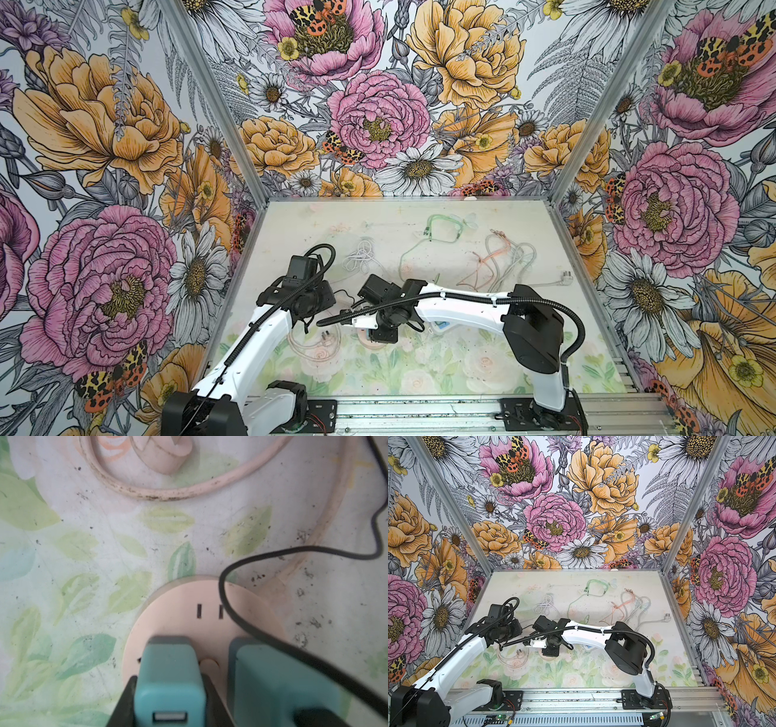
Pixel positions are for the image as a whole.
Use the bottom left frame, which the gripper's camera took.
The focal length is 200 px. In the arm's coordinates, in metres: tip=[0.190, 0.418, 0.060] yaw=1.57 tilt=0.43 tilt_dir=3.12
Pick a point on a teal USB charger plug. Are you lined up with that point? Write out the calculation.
Teal USB charger plug: at (169, 670)
Spot straight below the gripper: (167, 686)
Error right in the picture ≈ 0.001 m
Error up in the picture ≈ 0.013 m
Picture right, in the arm's axes = (cos(yaw), sin(yaw)) = (cos(1.57), sin(1.57)) = (0.001, 1.000)
Picture up, in the arm's axes = (-sin(yaw), cos(yaw)) = (-1.000, 0.001)
Move = error right × picture right + error up × picture up = 0.001 × (0.001, 1.000) + 0.013 × (-1.000, 0.001) = (-0.013, 0.001) m
Goal = tip + move = (0.190, 0.418) + (-0.013, 0.001) = (0.177, 0.419) m
Distance to move = √((-0.013)² + 0.001²) = 0.013 m
Lined up (within 0.02 m)? 0.013 < 0.02, so yes
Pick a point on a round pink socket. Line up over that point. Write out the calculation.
Round pink socket: at (198, 596)
Spot straight below the gripper: (167, 686)
Error right in the picture ≈ 0.018 m
Error up in the picture ≈ 0.036 m
Picture right, in the arm's axes = (cos(yaw), sin(yaw)) = (cos(1.57), sin(1.57)) = (0.001, 1.000)
Picture up, in the arm's axes = (-sin(yaw), cos(yaw)) = (-1.000, 0.001)
Move = error right × picture right + error up × picture up = 0.018 × (0.001, 1.000) + 0.036 × (-1.000, 0.001) = (-0.036, 0.018) m
Goal = tip + move = (0.190, 0.418) + (-0.036, 0.018) = (0.154, 0.436) m
Distance to move = √((-0.036)² + 0.018²) = 0.040 m
Already lined up (within 0.02 m)? 0.040 ≥ 0.02, so no
